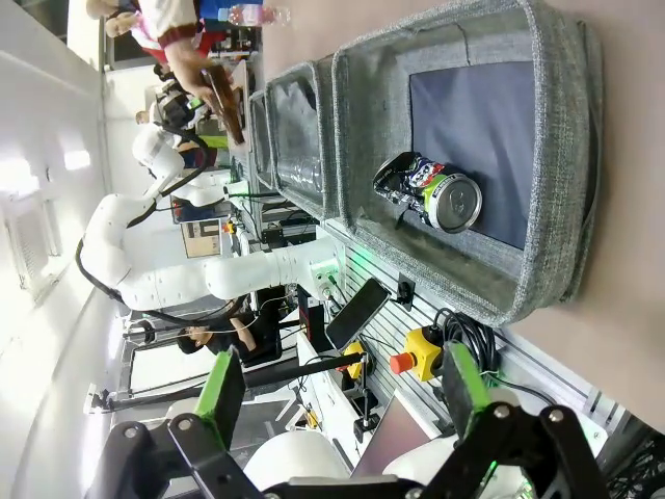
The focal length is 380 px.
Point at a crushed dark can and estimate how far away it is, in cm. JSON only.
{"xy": [447, 200], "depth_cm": 33.0}
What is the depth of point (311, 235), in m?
2.608
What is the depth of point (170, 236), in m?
5.314
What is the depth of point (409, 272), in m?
0.347
